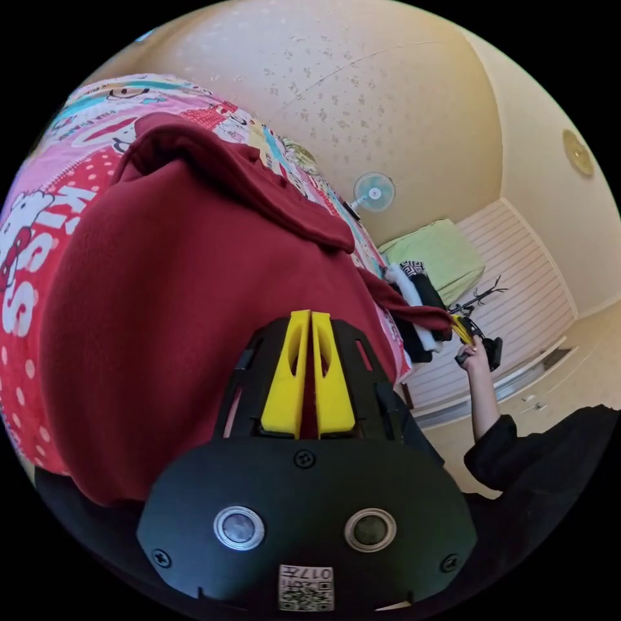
So how far away from us is the point at (310, 262) in this picture? Report lengths in cm. Round it.
=> roughly 24 centimetres
What is the direct line distance between the point at (310, 262) and the point at (292, 231)? Report lengths in cm. Round it.
=> roughly 6 centimetres
What's the distance from my viewpoint to the point at (402, 273)? Report lengths in cm. Round it.
=> roughly 61 centimetres
Compare the depth of the point at (223, 231) and the point at (392, 244); which is closer to the camera?
=> the point at (223, 231)
